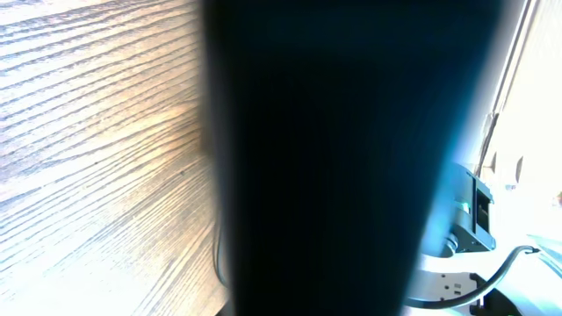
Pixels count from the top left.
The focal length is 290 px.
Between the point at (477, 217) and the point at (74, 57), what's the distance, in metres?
I get 0.360 metres.
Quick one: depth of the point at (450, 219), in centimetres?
Maybe 24.9 centimetres.
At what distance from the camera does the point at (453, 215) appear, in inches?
The point at (453, 215) sits about 9.9 inches away.
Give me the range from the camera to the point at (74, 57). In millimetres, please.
It's 199 millimetres away.
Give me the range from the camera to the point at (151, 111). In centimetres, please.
It's roughly 26.7 centimetres from the lens.
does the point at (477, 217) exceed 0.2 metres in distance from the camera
Yes
